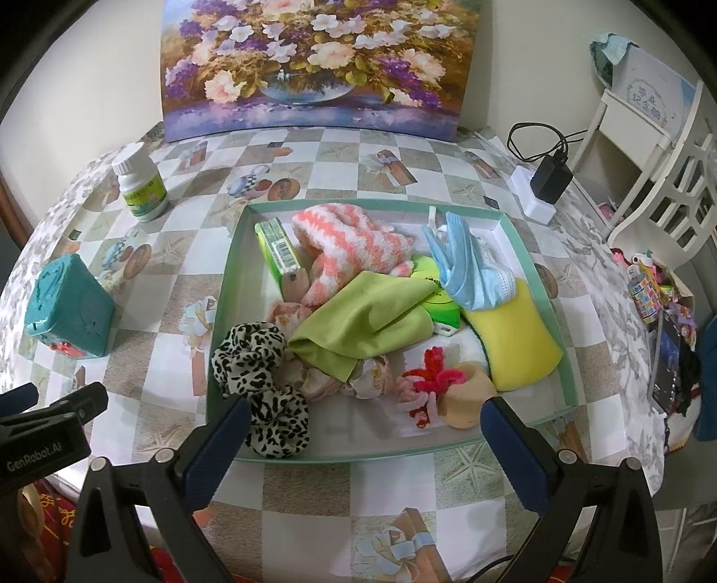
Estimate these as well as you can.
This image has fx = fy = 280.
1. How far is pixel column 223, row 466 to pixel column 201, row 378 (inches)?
6 inches
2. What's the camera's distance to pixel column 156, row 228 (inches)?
10 inches
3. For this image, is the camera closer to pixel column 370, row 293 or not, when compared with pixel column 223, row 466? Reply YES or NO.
NO
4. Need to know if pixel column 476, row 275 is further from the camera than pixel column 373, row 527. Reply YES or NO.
YES
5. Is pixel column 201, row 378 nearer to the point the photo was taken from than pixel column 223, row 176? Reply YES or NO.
YES
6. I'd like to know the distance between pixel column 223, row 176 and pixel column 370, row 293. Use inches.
12 inches
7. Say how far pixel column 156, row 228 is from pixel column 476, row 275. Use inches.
15 inches
